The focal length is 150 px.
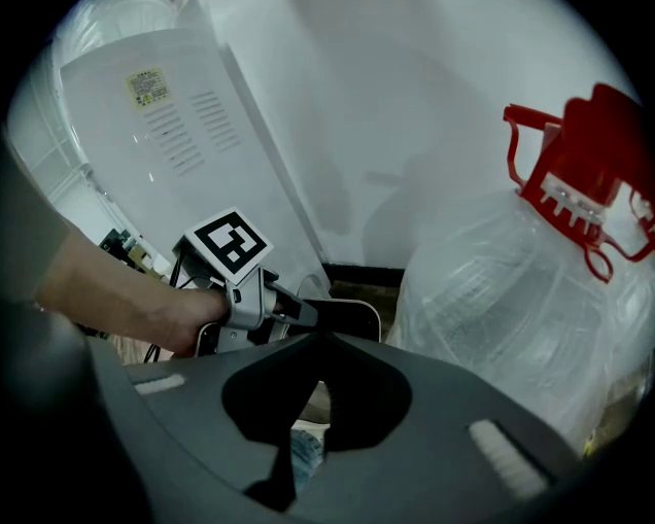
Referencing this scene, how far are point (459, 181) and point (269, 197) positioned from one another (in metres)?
0.362

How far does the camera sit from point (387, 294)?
497 mm

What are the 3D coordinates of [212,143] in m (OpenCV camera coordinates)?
(-0.180, -0.185, 0.175)

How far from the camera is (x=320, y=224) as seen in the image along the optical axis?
414 millimetres

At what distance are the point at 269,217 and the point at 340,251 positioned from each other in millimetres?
238

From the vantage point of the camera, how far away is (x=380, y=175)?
0.854ft

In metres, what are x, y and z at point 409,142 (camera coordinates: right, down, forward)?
(0.132, -0.192, 0.198)

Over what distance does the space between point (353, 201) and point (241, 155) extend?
239mm

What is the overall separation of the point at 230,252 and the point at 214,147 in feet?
0.671

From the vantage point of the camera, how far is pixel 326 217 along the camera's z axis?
0.386m

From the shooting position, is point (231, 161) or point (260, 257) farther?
point (231, 161)

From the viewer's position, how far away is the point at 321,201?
0.352 m

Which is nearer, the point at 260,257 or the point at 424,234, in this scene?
the point at 260,257

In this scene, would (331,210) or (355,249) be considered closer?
(331,210)

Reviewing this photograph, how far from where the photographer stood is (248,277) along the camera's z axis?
0.130 metres

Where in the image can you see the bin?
(354, 317)

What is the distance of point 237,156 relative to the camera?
0.714 feet

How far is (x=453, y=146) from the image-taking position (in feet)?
0.560
